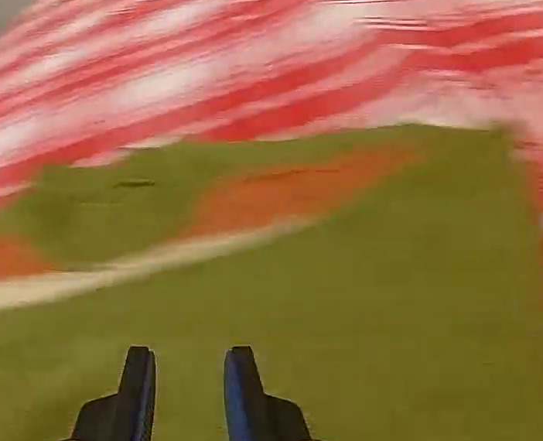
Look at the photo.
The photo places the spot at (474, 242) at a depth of 18.8 cm.
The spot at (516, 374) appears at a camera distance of 14.3 cm.
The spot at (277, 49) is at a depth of 36.9 cm.
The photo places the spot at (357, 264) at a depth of 19.5 cm.
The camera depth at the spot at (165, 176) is 27.8 cm.
